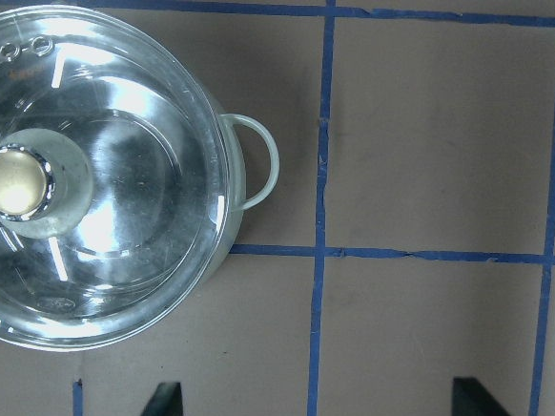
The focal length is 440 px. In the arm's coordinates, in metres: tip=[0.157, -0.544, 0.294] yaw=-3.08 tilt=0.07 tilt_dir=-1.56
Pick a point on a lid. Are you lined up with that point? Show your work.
Lid: pixel (100, 155)
Going straight down, the gripper lands at: (293, 280)
Gap right in the picture ≈ -0.173 m
Gap up in the picture ≈ 0.124 m
Picture right, in the arm's axes = (cos(yaw), sin(yaw)) = (cos(-3.08), sin(-3.08)) = (-0.998, -0.062)
Picture up, in the arm's axes = (-sin(yaw), cos(yaw)) = (0.062, -0.998)
Move = gap right × picture right + gap up × picture up = -0.173 × (-0.998, -0.062) + 0.124 × (0.062, -0.998) = (0.180, -0.113) m
New position = tip + move = (0.157, -0.544) + (0.180, -0.113) = (0.337, -0.657) m
Length of the move = √(0.180² + (-0.113)²) = 0.213 m
Lined up (within 0.02 m)? 0.213 ≥ 0.02, so no
